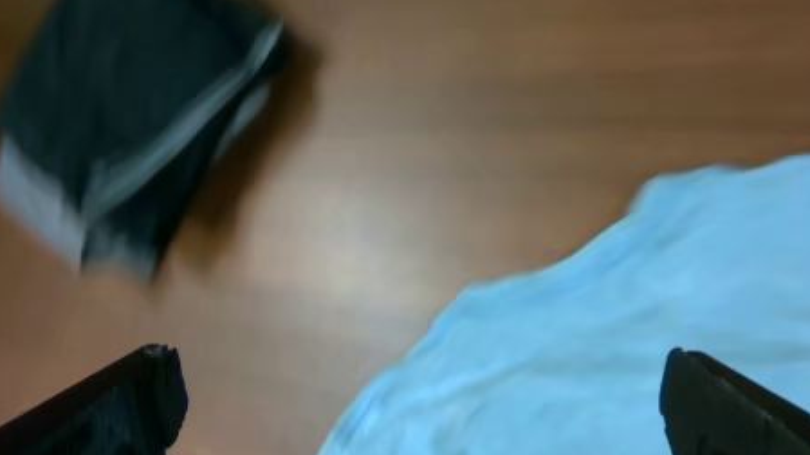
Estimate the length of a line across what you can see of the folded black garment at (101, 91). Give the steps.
Real size ≈ 20.4 cm
Opposite edges: (28, 45), (213, 163)
Size in pixels = √((213 - 28)² + (163 - 45)²) = 219 px
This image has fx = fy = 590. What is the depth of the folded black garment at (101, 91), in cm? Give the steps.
Distance = focal length × real size / size in pixels = 590 × 20.4 / 219 = 55.0 cm
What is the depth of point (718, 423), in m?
0.078
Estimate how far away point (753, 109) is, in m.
0.387
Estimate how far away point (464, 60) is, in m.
0.506
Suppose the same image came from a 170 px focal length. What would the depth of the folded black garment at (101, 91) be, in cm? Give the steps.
Distance = focal length × real size / size in pixels = 170 × 20.4 / 219 = 15.8 cm
